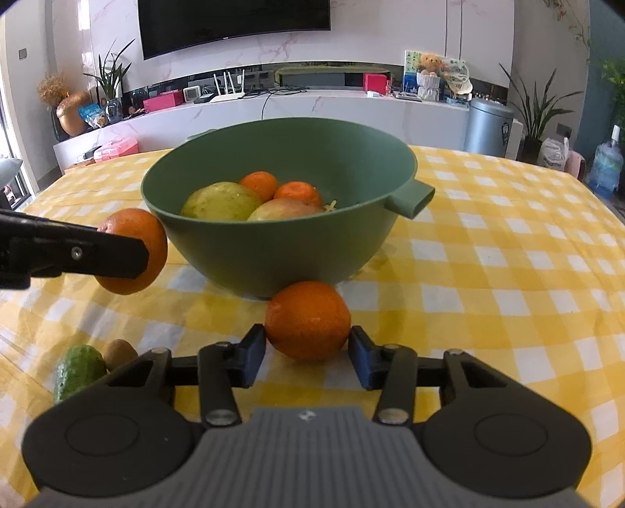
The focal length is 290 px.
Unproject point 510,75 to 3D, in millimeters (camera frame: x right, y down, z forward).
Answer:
(1327, -1225, 1265)

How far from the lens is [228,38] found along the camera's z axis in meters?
1.30

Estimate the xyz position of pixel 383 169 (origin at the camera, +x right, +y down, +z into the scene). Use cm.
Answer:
(6.3, -7.7, 22.8)

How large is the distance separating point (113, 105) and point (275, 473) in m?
2.34

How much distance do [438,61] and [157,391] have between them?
1.93 m

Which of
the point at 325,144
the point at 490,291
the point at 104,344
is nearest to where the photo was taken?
the point at 104,344

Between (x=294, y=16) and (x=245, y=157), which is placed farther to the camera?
(x=294, y=16)

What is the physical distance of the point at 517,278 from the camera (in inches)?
7.98

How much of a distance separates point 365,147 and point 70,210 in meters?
0.43

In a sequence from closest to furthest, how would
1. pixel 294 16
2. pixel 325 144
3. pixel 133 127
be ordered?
pixel 325 144, pixel 294 16, pixel 133 127

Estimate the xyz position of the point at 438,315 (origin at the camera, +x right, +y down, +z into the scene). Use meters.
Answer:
(0.088, 0.035, 0.182)

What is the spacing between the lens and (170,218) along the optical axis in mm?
135

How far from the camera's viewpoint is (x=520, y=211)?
0.28 m

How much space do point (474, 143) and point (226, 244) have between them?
158.1 cm

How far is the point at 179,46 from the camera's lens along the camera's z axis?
4.322ft

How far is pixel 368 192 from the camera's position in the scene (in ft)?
0.83

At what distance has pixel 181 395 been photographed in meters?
0.14

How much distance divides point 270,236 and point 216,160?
0.17 meters

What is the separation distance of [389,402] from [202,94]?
6.704 ft

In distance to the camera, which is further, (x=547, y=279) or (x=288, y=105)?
(x=288, y=105)

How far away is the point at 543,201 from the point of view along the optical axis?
30.8 cm

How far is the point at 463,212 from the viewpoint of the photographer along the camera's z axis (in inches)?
11.05

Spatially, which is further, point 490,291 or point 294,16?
point 294,16
